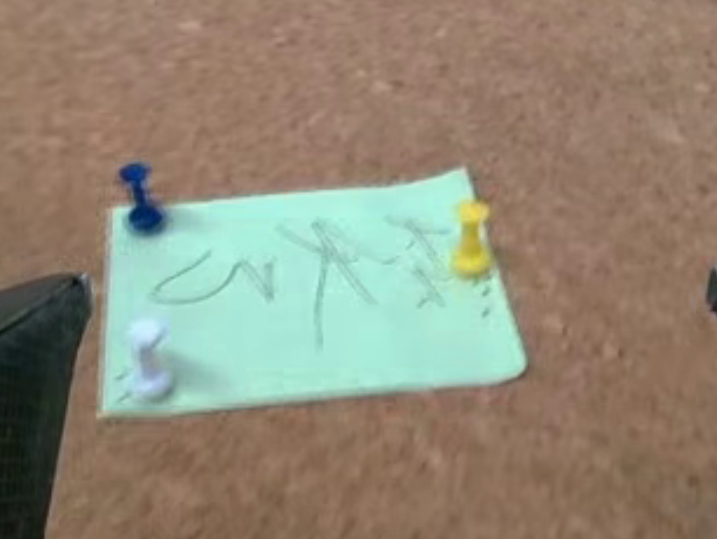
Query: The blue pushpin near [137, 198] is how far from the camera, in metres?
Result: approximately 0.18 metres
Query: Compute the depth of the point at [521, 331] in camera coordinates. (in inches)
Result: approximately 7 inches
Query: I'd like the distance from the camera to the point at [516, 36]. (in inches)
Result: approximately 9 inches
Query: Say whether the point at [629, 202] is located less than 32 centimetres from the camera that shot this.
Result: yes
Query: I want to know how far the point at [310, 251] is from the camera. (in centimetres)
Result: approximately 18 centimetres
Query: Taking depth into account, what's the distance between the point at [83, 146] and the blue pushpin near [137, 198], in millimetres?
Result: approximately 29 millimetres
